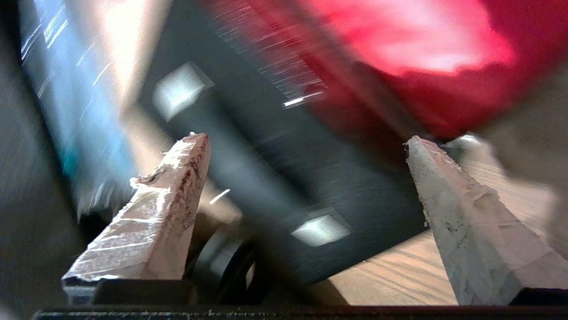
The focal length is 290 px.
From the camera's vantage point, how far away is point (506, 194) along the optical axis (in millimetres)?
319

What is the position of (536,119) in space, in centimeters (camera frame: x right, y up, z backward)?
(24.4, 4.2, -27.3)

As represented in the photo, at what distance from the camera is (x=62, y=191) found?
62.1 cm

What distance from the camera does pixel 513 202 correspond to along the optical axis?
1.051 feet

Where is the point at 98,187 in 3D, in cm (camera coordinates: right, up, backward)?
(-43.4, -6.0, -65.8)

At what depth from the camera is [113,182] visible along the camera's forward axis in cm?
64.1

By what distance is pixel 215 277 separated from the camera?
0.45 meters

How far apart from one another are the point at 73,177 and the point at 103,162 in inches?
3.43

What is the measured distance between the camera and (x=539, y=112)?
0.884ft

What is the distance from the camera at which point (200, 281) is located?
44.8 centimetres

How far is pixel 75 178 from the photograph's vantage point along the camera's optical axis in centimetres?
64.1

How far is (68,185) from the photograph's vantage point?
0.63m

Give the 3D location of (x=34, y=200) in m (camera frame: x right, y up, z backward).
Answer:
(-0.508, -0.077, -0.573)

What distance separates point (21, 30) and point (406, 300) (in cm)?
78.6
